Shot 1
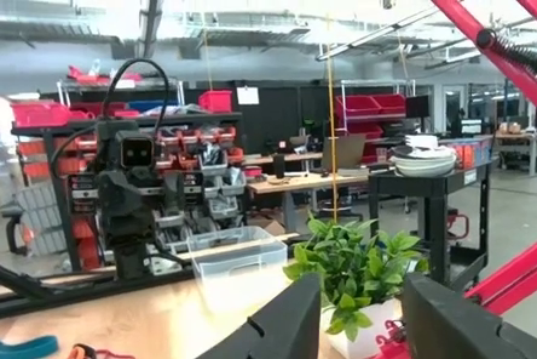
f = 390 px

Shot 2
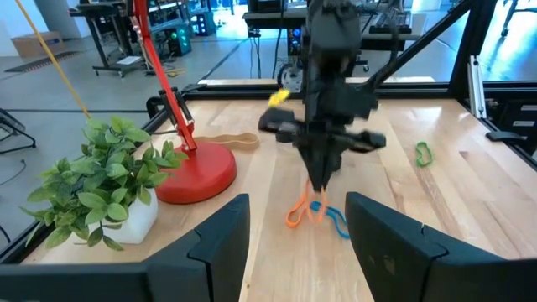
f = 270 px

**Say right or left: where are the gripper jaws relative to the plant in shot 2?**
right

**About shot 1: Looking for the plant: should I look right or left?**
right

